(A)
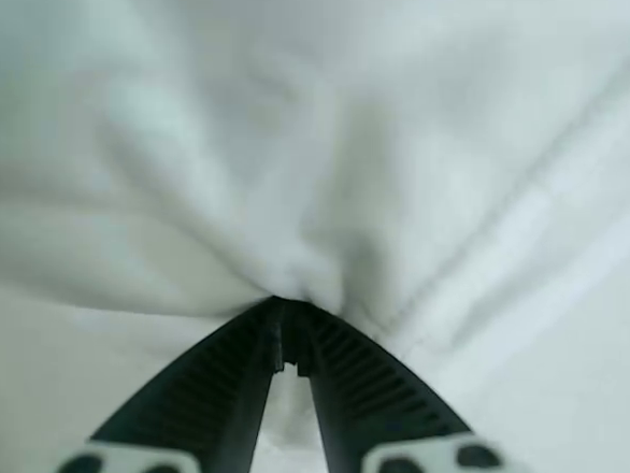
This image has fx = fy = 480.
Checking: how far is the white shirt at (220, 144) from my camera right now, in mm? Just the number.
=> 108
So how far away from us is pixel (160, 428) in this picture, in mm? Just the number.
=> 86
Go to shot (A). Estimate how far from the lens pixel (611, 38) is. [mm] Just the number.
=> 95
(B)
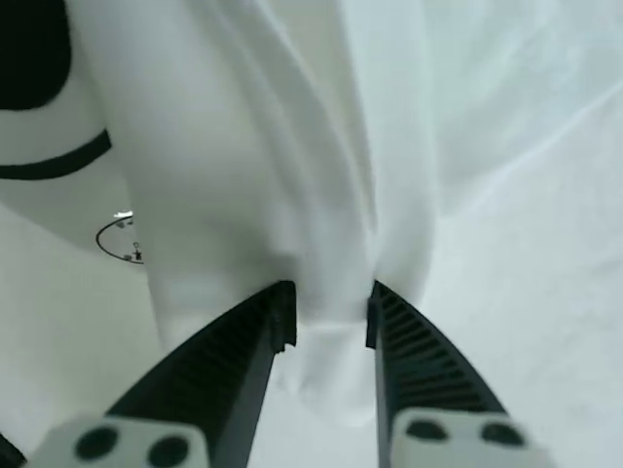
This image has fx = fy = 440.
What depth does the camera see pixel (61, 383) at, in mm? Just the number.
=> 178
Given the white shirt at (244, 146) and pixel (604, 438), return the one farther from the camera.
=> pixel (604, 438)
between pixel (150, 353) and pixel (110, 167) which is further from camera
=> pixel (150, 353)
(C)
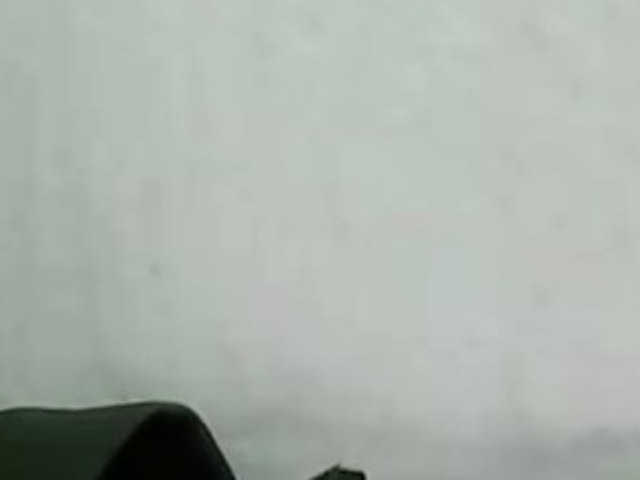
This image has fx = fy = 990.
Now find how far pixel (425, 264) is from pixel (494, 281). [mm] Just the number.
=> 10
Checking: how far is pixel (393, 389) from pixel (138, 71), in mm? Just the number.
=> 64
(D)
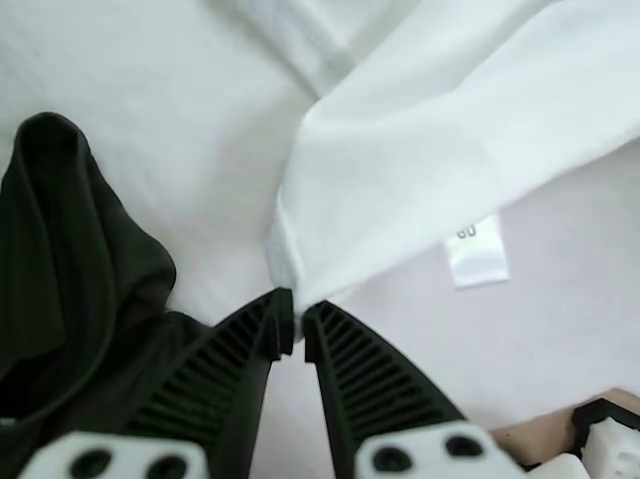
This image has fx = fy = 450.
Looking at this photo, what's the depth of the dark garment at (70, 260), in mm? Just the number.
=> 143
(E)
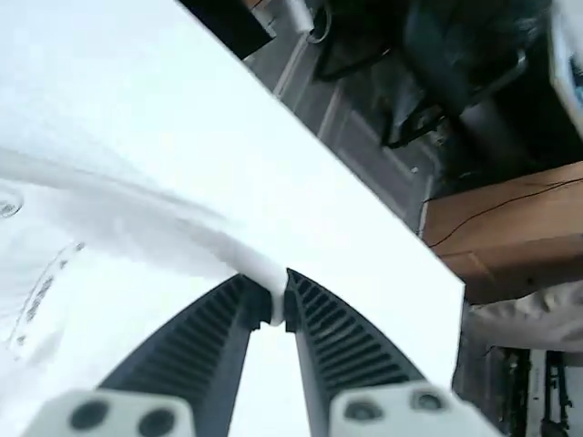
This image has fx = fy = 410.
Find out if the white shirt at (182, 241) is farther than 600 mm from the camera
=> no
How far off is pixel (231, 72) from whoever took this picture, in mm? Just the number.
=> 371
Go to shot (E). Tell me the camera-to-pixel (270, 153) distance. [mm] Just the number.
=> 379
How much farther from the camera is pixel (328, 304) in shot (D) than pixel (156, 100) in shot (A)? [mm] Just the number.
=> 21
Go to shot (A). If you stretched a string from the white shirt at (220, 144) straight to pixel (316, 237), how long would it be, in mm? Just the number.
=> 31
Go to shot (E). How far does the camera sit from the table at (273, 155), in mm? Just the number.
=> 381
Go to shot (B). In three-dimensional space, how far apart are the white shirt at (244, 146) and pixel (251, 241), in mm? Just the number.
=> 31
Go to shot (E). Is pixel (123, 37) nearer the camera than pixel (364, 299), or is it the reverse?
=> pixel (123, 37)
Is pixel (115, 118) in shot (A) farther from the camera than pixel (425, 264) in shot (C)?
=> no
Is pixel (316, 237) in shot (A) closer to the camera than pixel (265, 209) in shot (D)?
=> yes
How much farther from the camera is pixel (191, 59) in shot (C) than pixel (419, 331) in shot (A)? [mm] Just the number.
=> 38
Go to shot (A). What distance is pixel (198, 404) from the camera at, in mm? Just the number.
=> 92
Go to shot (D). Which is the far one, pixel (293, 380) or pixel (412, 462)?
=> pixel (293, 380)
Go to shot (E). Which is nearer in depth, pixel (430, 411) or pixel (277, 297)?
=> pixel (430, 411)
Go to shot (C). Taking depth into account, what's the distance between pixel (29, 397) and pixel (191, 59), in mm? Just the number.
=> 58
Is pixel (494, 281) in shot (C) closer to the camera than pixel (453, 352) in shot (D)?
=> yes
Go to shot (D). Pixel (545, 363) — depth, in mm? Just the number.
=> 194
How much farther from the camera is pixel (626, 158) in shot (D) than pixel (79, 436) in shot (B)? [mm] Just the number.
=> 87
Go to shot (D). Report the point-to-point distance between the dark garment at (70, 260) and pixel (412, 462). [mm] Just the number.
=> 121
